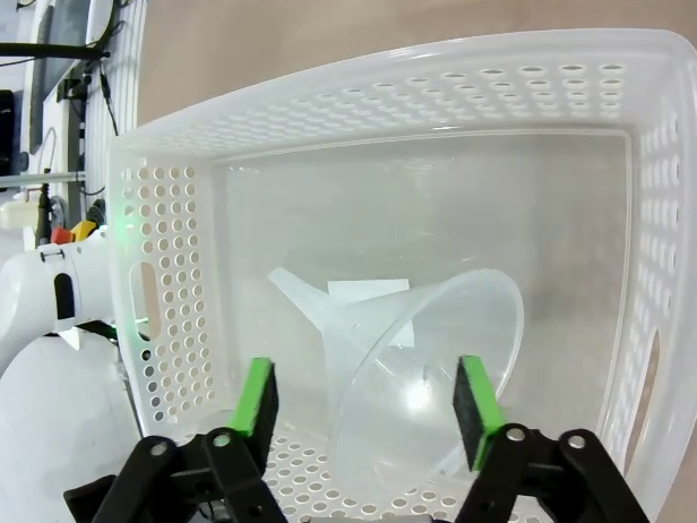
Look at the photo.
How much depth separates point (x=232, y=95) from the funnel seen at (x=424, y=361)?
0.06 metres
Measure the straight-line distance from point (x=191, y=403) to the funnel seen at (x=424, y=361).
0.18 metres
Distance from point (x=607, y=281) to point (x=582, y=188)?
0.04 metres
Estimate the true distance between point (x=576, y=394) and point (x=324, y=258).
0.15 metres
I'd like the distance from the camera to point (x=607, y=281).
0.15 metres
